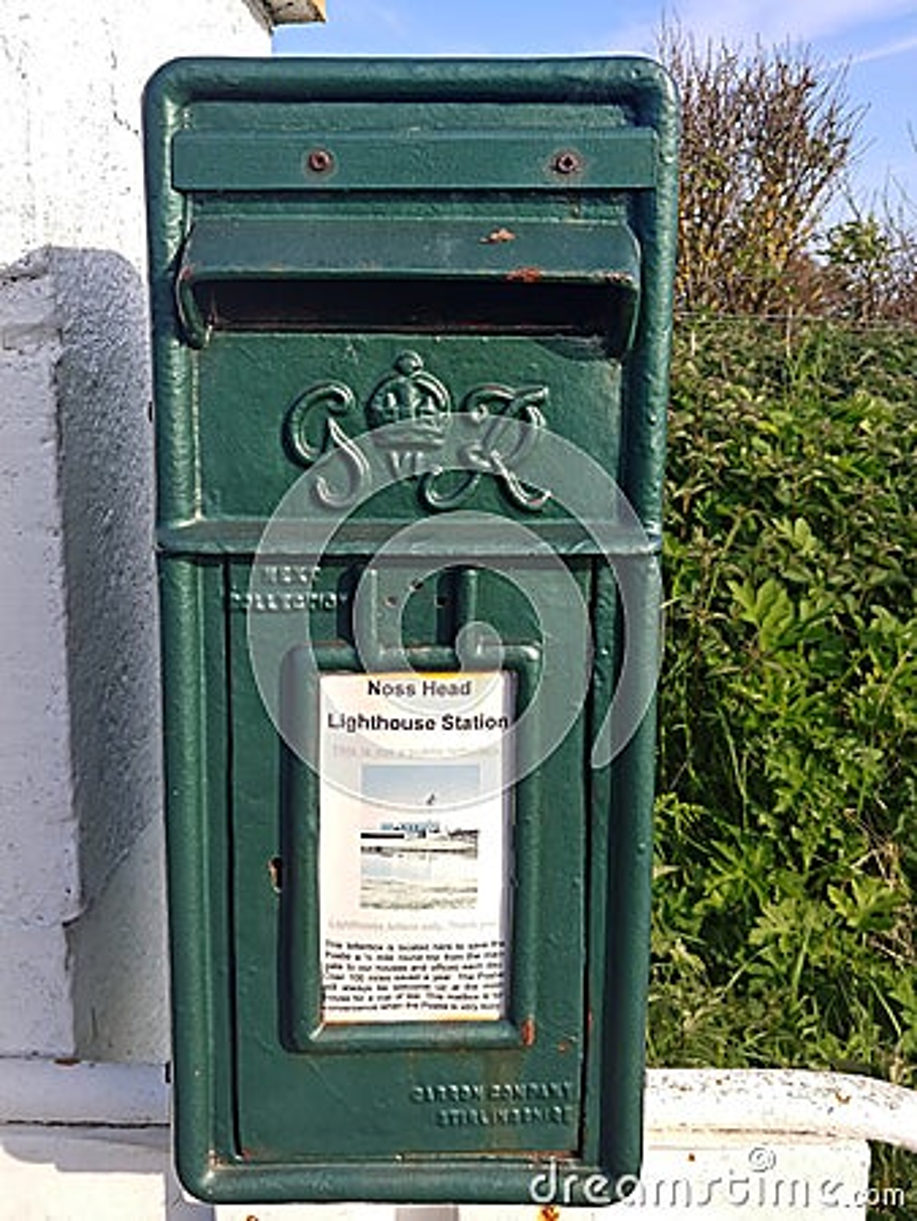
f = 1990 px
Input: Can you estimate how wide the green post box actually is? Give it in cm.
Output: 22.6 centimetres
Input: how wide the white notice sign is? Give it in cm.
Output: 8.9 centimetres
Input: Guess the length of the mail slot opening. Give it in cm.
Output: 20.0 centimetres
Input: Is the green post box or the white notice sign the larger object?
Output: the green post box
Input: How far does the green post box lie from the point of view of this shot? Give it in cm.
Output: 91.9 centimetres
